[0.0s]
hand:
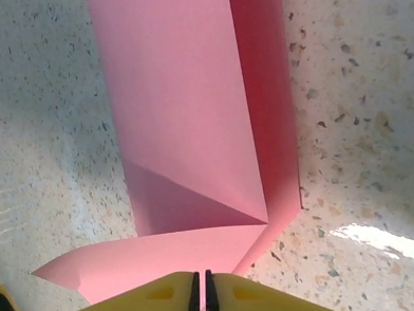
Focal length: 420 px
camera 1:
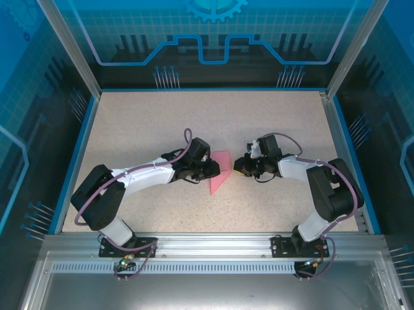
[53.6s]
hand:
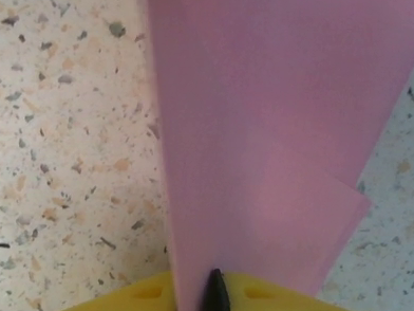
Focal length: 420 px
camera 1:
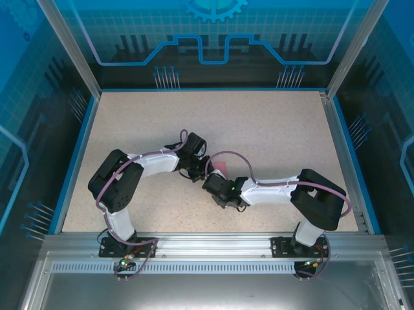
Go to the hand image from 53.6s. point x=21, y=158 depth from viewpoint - 9.0 centimeters
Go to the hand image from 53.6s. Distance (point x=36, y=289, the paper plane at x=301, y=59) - 8.2 centimeters
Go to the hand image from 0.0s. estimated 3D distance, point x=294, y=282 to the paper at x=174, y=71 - 7.9 centimeters
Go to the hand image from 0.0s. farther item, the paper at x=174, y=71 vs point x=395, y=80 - the paper at x=174, y=71
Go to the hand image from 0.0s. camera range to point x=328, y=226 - 11.5 centimeters
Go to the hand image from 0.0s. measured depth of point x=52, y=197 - 28.9 centimeters
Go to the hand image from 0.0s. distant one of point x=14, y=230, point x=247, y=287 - point x=14, y=230
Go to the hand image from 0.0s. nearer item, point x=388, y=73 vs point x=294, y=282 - point x=388, y=73
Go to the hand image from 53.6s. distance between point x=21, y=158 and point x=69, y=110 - 1.5 centimeters
